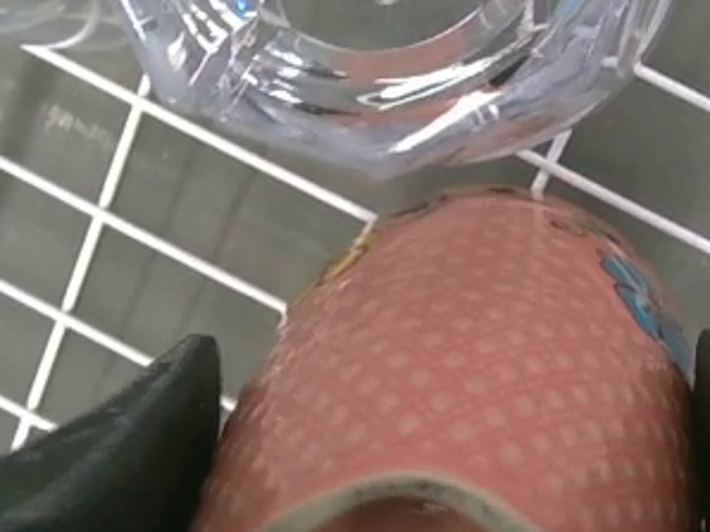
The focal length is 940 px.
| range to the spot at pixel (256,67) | 10.6 cm |
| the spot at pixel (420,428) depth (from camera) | 9.6 cm |
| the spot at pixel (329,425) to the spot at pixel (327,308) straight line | 2.5 cm |
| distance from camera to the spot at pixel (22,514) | 8.4 cm |
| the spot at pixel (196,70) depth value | 10.7 cm |
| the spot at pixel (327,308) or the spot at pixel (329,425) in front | The spot at pixel (329,425) |
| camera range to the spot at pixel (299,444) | 10.0 cm |
